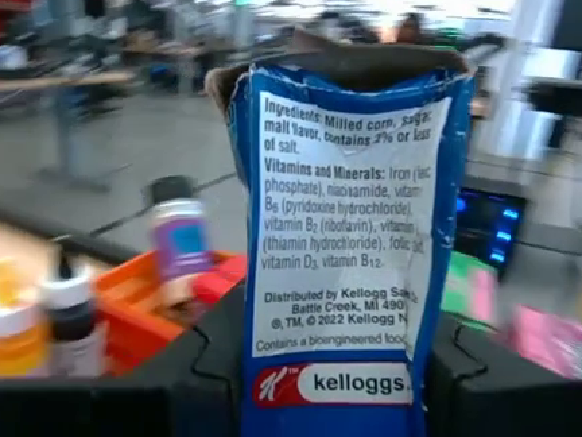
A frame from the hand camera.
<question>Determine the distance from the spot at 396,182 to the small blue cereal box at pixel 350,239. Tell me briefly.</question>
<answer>That's roughly 0.012 m.</answer>
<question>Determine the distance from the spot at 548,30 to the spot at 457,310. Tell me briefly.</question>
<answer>That's roughly 2.474 m.</answer>
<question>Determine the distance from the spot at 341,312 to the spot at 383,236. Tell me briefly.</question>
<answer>That's roughly 0.014 m.</answer>
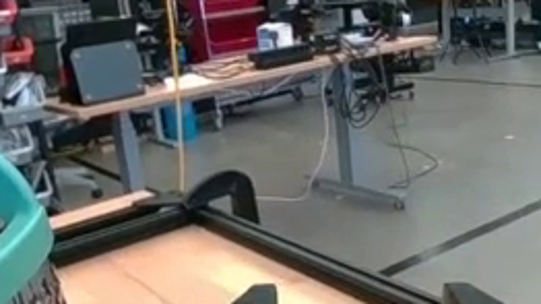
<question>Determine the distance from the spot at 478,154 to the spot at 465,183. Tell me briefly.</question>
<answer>That's roughly 0.494 m.</answer>
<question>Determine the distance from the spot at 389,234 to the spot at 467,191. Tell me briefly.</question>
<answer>That's roughly 0.616 m.</answer>
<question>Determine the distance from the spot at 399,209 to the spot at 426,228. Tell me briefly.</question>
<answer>That's roughly 0.272 m.</answer>
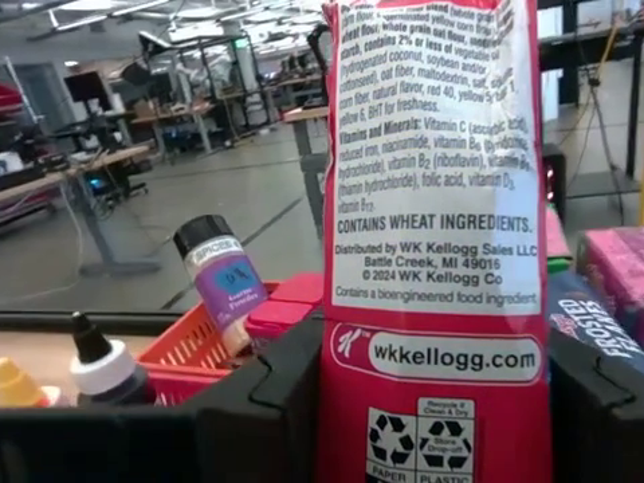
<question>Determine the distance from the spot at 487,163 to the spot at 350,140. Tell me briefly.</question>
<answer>That's roughly 0.024 m.</answer>
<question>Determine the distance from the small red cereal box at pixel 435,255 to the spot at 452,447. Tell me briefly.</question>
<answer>That's roughly 0.028 m.</answer>
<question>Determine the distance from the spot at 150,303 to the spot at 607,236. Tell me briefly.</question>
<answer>That's roughly 2.578 m.</answer>
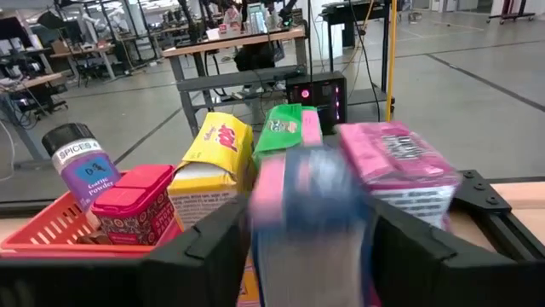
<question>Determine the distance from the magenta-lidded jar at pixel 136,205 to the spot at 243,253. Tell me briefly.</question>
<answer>That's roughly 0.148 m.</answer>
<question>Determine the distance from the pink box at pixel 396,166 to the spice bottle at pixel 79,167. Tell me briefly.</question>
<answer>That's roughly 0.280 m.</answer>
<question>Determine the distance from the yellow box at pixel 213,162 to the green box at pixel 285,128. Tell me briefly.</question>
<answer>That's roughly 0.062 m.</answer>
